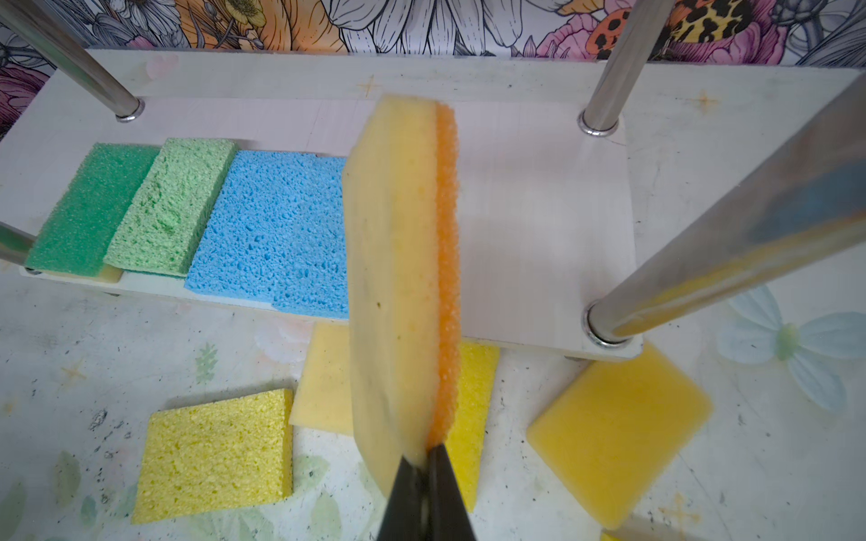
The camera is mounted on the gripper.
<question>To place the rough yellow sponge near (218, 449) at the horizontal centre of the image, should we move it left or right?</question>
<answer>right</answer>
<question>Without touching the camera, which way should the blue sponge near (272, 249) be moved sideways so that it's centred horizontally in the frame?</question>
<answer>right</answer>
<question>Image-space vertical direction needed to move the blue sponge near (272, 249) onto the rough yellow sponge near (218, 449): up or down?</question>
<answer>down</answer>
